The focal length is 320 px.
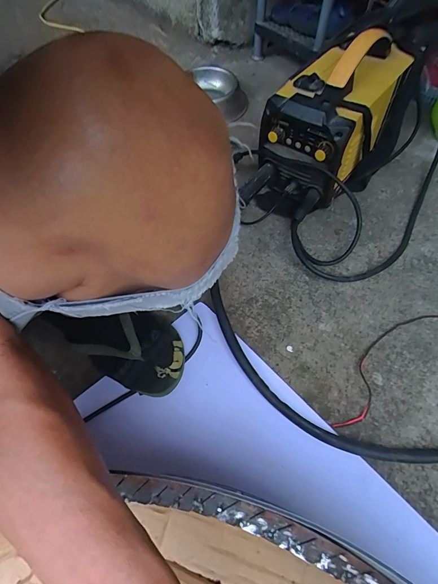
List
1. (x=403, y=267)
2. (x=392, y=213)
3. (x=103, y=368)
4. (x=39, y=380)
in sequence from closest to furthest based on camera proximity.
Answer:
(x=39, y=380), (x=103, y=368), (x=403, y=267), (x=392, y=213)

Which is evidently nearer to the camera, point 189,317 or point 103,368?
point 103,368

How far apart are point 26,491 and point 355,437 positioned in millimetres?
375

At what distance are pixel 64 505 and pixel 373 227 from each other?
0.608 m

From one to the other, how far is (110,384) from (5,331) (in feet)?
0.787

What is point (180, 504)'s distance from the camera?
1.042ft

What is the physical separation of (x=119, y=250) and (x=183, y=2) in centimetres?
111.2

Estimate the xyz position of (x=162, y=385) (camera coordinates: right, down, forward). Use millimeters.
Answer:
(-75, 125, 434)

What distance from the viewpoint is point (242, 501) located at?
1.041ft

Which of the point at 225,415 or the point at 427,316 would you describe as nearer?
the point at 225,415

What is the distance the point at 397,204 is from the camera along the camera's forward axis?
0.626m

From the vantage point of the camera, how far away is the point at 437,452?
401 millimetres

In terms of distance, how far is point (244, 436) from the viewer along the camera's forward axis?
1.408ft

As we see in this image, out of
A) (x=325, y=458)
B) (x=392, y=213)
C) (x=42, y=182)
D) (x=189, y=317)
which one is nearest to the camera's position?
(x=42, y=182)

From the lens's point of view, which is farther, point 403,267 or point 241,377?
point 403,267

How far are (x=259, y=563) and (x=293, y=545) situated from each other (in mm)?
73

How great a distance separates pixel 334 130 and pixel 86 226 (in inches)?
18.73

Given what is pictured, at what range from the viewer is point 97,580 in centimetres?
18.5

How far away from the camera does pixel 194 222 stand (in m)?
0.143

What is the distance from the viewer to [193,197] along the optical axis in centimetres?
13.4

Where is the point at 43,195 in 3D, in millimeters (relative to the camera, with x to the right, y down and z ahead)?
(-61, -34, 113)

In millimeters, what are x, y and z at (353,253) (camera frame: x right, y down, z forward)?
(236, -68, 569)

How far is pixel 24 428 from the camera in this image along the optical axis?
0.208 meters
